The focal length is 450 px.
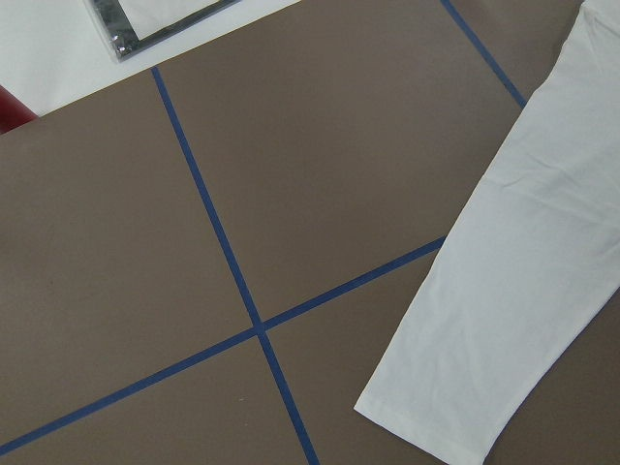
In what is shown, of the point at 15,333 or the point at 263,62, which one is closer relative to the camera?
the point at 15,333

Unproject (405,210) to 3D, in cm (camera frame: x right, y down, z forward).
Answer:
(11.1, -2.8, 52.6)

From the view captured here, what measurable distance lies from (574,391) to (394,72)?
16.68 inches

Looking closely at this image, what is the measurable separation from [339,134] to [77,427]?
0.450 metres

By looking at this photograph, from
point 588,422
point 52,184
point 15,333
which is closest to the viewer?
point 588,422

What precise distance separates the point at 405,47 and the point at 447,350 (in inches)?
15.38

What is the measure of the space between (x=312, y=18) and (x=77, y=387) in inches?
21.85

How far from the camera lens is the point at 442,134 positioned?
0.552m

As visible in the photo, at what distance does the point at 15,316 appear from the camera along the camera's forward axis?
21.04 inches

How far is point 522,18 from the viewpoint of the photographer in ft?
1.946

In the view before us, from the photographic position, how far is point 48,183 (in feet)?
1.931

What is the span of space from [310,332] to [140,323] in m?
0.195

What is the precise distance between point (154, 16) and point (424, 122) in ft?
1.776

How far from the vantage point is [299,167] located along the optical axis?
0.559 m

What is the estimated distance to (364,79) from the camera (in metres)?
0.589

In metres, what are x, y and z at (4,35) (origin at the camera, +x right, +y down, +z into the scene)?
(-0.565, -0.369, 0.825)

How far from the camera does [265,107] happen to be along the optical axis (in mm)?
593

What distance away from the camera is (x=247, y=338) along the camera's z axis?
498 millimetres

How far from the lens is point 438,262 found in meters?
0.503

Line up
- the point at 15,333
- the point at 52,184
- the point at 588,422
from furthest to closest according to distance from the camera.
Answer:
the point at 52,184
the point at 15,333
the point at 588,422

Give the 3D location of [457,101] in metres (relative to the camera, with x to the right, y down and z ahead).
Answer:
(0.184, -0.168, 0.565)

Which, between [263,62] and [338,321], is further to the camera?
[263,62]

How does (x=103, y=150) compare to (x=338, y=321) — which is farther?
(x=103, y=150)
